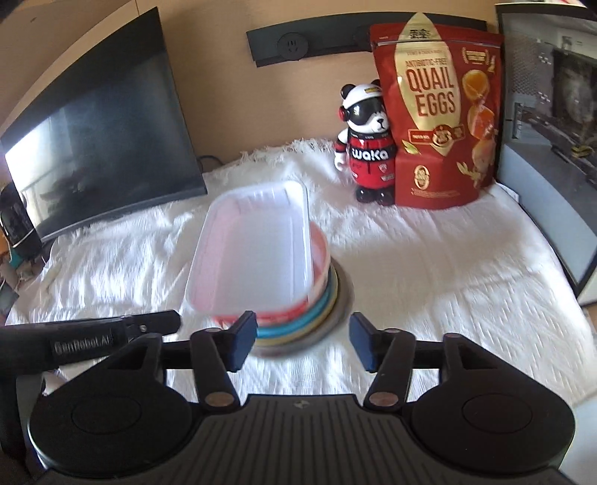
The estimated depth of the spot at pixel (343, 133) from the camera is 48.9 cm.
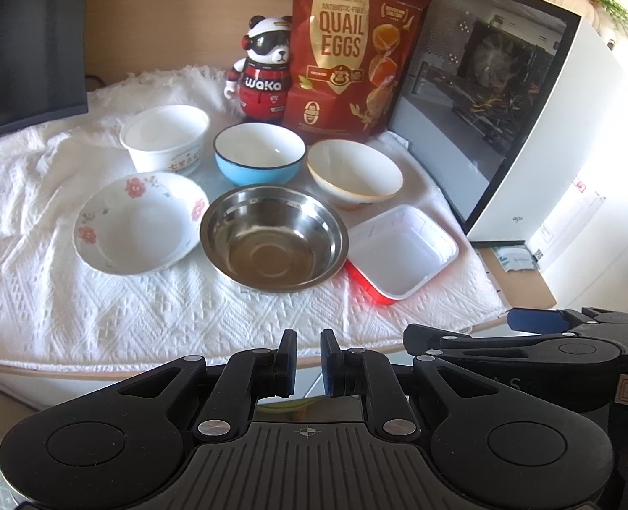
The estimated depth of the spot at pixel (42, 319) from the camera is 26.0 cm.
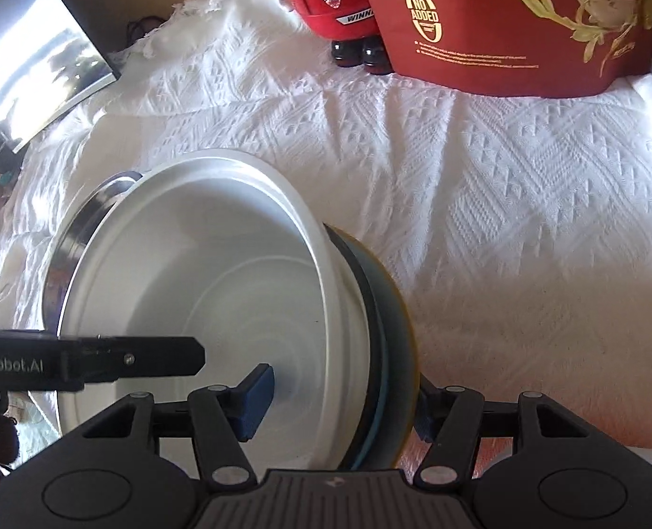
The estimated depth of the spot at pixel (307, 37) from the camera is 34.3 cm.
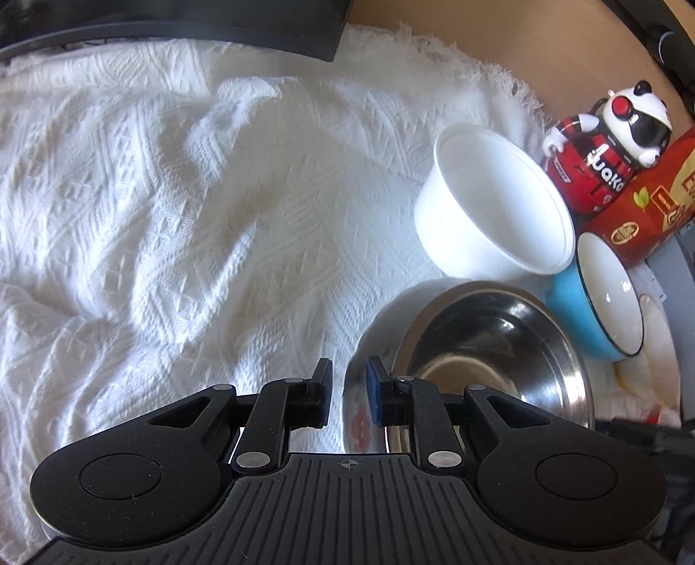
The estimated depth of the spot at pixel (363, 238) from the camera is 25.7 cm.
